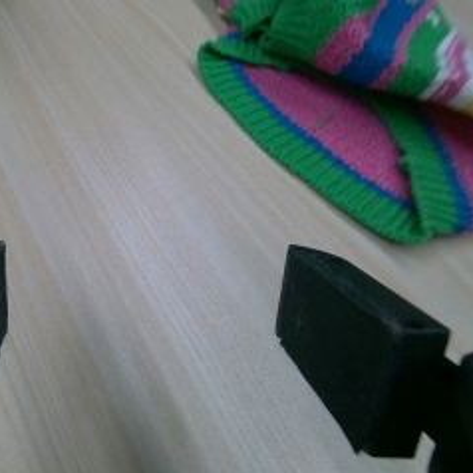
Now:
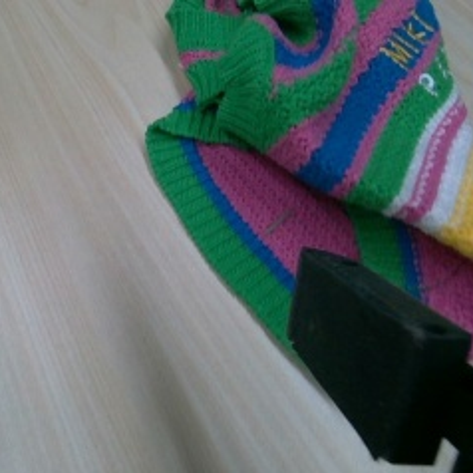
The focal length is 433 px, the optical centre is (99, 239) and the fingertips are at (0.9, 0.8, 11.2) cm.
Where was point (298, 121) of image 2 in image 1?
[353, 13]
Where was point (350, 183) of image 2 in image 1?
[398, 65]
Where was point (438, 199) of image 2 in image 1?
[471, 76]
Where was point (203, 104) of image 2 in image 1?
[248, 30]
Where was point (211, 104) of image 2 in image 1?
[255, 31]
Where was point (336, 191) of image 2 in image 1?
[383, 78]
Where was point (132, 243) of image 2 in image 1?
[194, 138]
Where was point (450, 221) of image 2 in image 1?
out of view
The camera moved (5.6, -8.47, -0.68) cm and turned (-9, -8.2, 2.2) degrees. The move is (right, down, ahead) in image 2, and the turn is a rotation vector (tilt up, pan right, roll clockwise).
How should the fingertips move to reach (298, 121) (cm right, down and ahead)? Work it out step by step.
In image 1: (353, 13)
Lens distortion: small
Without the rotation = (353, 13) rotated by (9, 8.2, -2.2) degrees = (469, -128)
Shift in y = -128 - 121 = -249 px
Pixels from centre = -128 - 239 = -367 px
Depth = (focal length * move down - pixels from centre * move ahead) / shift = (433 * (-8.47) - (-367) * (-0.68)) / (-249) = (-3667.51 - 249.56) / (-249) = -3917.07 / (-249) = 15.7 cm
Right of the camera = (x - centre x) * depth / focal length = (298 - 99) * 15.7 / 433 = 7.2 cm
Down from the camera = (y - centre y) * depth / focal length = (121 - 239) * 15.7 / 433 = -4.3 cm
From the fingertips = (right, down, depth) - fingertips = (7.2, -4.3, 15.7) - (0.9, 0.8, 11.2) = (6.3, -5.1, 4.5) cm
Between the fingers? no
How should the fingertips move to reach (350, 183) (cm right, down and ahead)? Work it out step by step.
In image 1: (398, 65)
Lens distortion: small
Without the rotation = (398, 65) rotated by (9, 8.2, -2.2) degrees = (525, -66)
Shift in y = -66 - 183 = -249 px
Pixels from centre = -66 - 239 = -305 px
Depth = (focal length * move down - pixels from centre * move ahead) / shift = (433 * (-8.47) - (-305) * (-0.68)) / (-249) = (-3667.51 - 207.4) / (-249) = -3874.91 / (-249) = 15.6 cm
Right of the camera = (x - centre x) * depth / focal length = (350 - 99) * 15.6 / 433 = 9.0 cm
Down from the camera = (y - centre y) * depth / focal length = (183 - 239) * 15.6 / 433 = -2.0 cm
From the fingertips = (right, down, depth) - fingertips = (9.0, -2.0, 15.6) - (0.9, 0.8, 11.2) = (8.1, -2.8, 4.4) cm
Between the fingers? no
